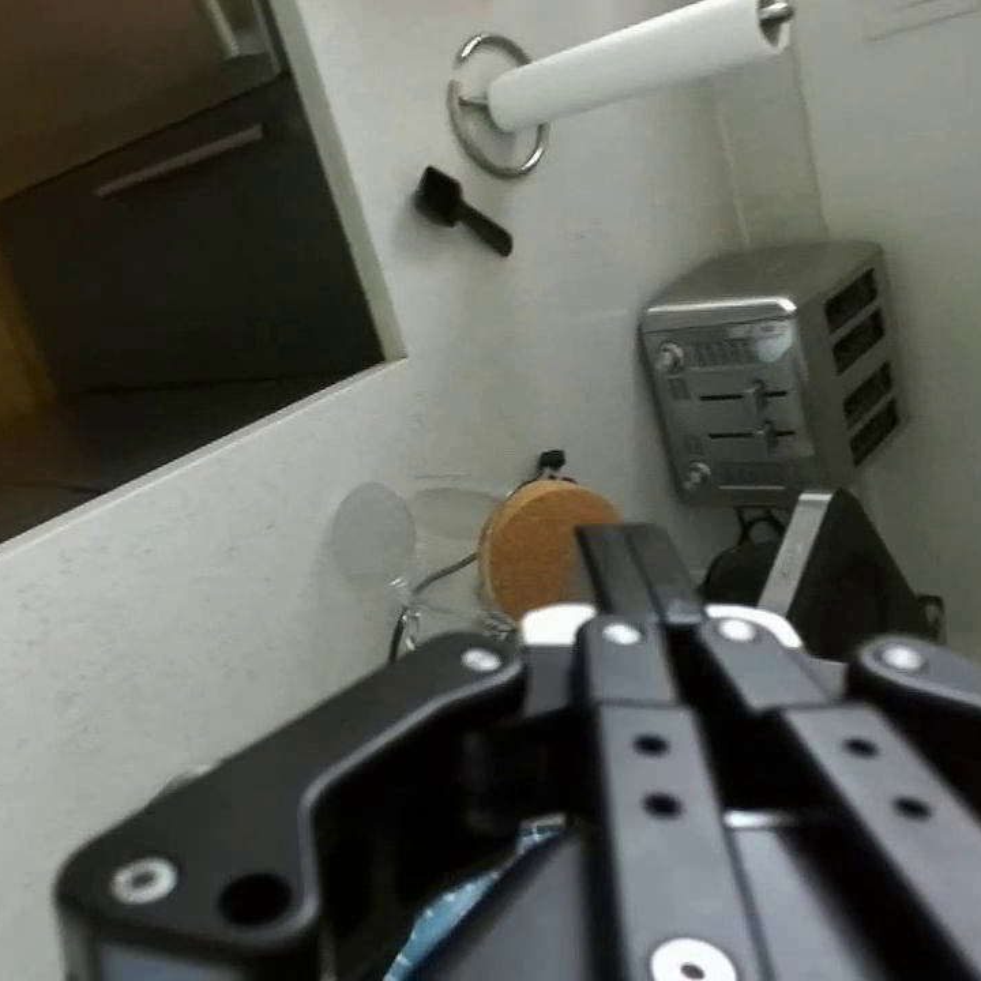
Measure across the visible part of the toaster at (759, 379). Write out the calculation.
Real size: about 30.1 cm
Endpoints: (651, 397), (901, 356)
Size in pixels = sqrt((901 - 651)^2 + (397 - 356)^2) = 253 px
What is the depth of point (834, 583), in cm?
78.9
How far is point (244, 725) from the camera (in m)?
0.809
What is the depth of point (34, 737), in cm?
69.5
